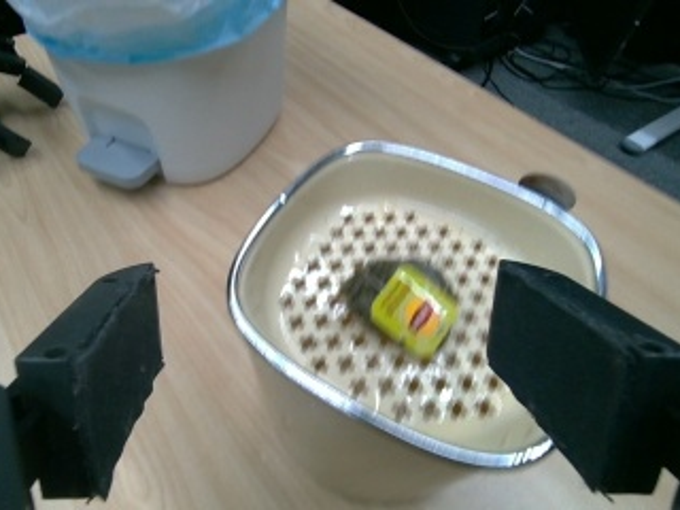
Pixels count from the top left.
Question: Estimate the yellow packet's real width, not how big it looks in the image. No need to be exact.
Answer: around 0.03 m

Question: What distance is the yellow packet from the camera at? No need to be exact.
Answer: around 0.19 m

